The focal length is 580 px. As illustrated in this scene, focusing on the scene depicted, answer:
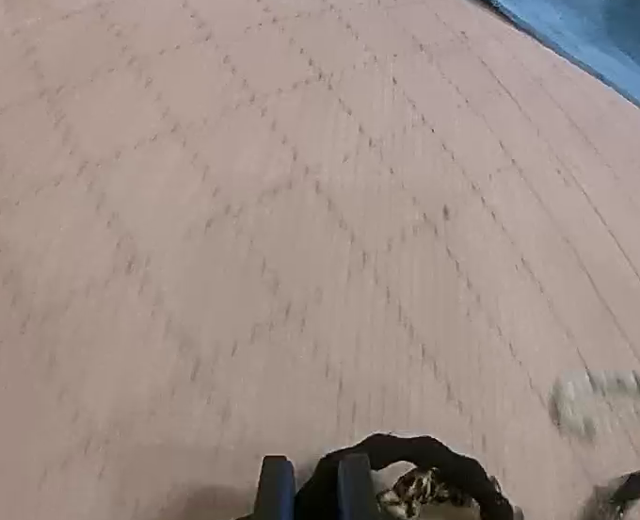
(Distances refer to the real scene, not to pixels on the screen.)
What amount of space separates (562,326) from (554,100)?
14.5 cm

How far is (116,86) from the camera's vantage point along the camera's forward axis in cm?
18.1

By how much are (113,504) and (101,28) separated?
0.16 metres

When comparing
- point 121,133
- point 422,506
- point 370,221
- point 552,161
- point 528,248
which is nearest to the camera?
point 422,506

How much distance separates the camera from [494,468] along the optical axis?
0.544 feet

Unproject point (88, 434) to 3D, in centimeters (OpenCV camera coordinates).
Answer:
(-5.6, 4.1, 12.6)

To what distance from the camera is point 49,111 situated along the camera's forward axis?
166 mm

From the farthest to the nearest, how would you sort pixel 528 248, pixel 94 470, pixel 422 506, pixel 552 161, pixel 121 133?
pixel 552 161, pixel 528 248, pixel 121 133, pixel 422 506, pixel 94 470

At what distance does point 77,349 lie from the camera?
135mm

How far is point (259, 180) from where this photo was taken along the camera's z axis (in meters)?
0.18

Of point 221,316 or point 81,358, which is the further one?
point 221,316

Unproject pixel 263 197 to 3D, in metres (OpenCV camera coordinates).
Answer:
(-0.018, -0.020, 0.181)

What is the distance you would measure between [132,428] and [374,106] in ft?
0.50

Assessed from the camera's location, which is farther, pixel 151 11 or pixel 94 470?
pixel 151 11

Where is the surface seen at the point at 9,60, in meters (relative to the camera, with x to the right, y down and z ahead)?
(-0.105, -0.071, 0.170)

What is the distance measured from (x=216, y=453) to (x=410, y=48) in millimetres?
203

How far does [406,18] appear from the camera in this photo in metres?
0.27

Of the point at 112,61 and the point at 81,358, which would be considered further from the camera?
the point at 112,61

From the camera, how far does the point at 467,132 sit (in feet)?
0.79

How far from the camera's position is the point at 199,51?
204 millimetres

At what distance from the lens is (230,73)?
20.3cm

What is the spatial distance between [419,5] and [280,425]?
0.769 ft

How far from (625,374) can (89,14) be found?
254mm
